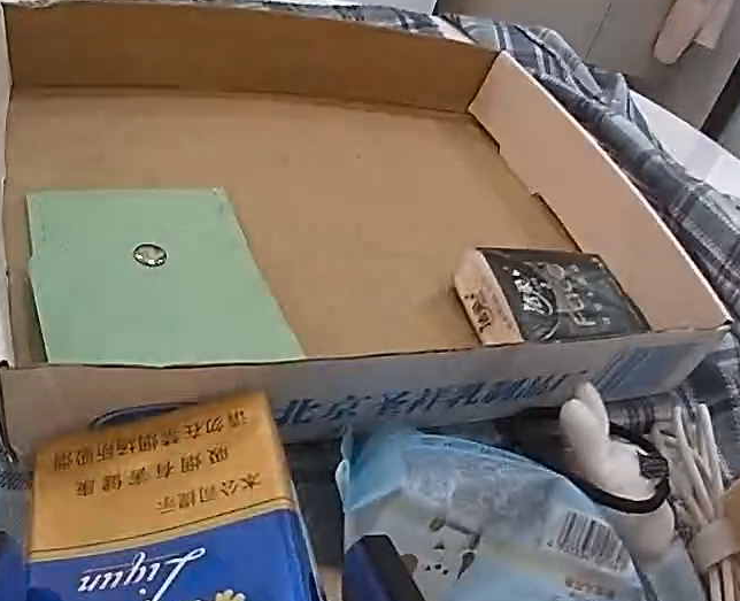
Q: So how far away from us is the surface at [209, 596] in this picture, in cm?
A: Its depth is about 10.8 cm.
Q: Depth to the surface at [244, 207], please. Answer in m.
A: The camera is 0.246 m from the surface at [244, 207].
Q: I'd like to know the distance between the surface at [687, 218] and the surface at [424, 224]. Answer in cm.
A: Best guess: 14.4 cm.
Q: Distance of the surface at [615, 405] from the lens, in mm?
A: It's 243 mm away.
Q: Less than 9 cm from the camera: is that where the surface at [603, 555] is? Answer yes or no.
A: no
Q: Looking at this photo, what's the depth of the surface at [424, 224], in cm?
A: I'd say 27.8 cm.
